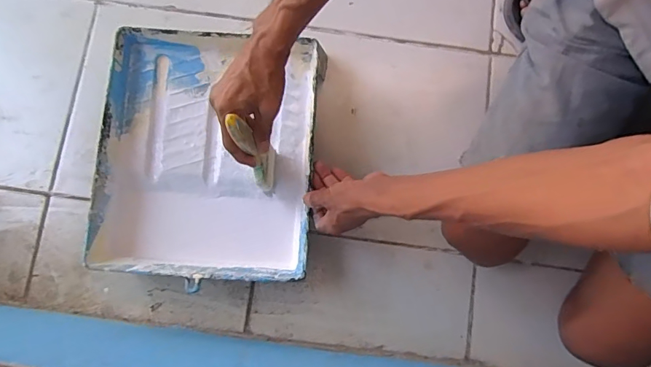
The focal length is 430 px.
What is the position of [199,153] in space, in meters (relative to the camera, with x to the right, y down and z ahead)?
(-0.184, -0.044, 0.623)

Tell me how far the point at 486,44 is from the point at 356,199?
39.8 cm

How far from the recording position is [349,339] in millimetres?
610

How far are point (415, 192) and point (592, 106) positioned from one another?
227 mm

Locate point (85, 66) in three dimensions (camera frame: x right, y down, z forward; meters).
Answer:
(-0.374, -0.181, 0.658)

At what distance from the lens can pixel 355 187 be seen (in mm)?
483

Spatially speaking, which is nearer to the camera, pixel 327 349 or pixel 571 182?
pixel 571 182

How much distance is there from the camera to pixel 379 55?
68.8 centimetres

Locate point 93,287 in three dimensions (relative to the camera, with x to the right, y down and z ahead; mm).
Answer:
(-337, 150, 613)

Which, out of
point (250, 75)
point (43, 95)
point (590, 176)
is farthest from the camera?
point (43, 95)

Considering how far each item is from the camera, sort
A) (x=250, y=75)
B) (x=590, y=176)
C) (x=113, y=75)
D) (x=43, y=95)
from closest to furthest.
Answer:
(x=590, y=176), (x=250, y=75), (x=113, y=75), (x=43, y=95)

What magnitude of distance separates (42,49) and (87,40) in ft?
0.243

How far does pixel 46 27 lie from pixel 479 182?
704mm

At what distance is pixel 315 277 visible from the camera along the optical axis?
62.3cm

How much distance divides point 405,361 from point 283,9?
0.474 meters

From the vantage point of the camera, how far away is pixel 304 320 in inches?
24.20

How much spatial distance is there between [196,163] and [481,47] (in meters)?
0.486

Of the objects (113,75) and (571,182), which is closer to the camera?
(571,182)

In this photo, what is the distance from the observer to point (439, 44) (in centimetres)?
69.6

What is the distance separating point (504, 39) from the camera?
69.5 cm

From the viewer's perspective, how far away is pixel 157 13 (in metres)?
0.684

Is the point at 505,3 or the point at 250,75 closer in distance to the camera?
the point at 250,75

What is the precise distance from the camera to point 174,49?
24.88 inches
